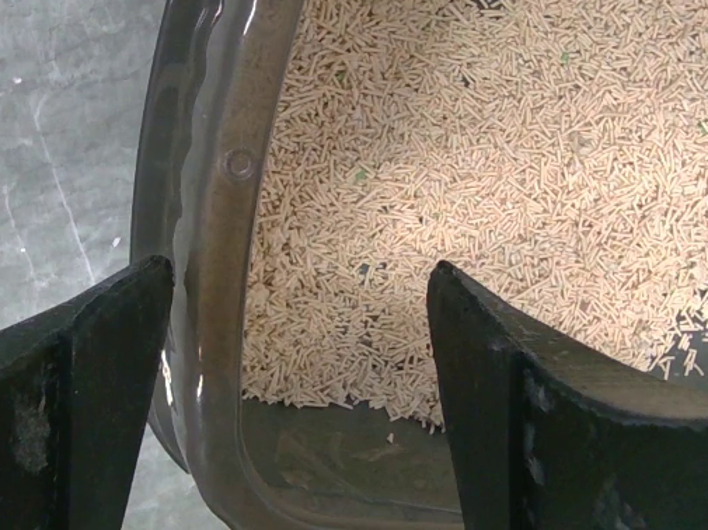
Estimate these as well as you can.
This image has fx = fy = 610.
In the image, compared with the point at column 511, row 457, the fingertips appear higher.
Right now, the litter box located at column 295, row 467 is 107 mm from the gripper tips.
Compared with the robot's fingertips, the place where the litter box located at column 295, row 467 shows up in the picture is lower.
